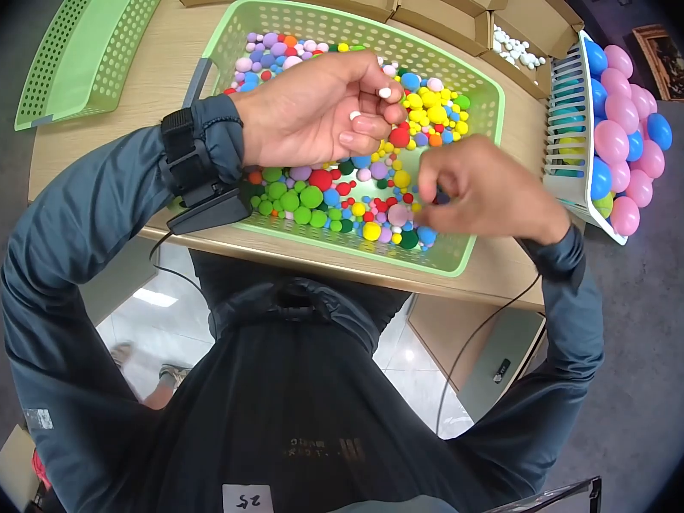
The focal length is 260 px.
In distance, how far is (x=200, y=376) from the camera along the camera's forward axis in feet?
0.89

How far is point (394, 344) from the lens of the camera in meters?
1.31

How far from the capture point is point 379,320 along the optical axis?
57.5 cm

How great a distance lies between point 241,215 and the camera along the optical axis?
0.654ft

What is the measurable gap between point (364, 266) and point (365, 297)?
195 mm

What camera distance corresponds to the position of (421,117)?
0.30 metres

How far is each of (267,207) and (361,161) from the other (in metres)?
0.12

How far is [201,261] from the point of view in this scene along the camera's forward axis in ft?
1.74

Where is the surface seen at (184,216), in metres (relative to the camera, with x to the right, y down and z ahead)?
(-0.126, -0.033, 0.181)

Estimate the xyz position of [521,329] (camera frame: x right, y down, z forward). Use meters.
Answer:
(0.467, 0.188, 0.543)

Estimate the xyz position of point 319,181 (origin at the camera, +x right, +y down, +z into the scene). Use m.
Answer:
(-0.025, -0.086, 0.292)

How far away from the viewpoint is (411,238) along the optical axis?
1.082 ft

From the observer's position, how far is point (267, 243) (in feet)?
1.09

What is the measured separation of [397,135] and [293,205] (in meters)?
0.16

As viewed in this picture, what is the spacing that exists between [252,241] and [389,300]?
14.35 inches

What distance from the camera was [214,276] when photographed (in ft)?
1.80

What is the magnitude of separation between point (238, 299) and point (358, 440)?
1.142ft
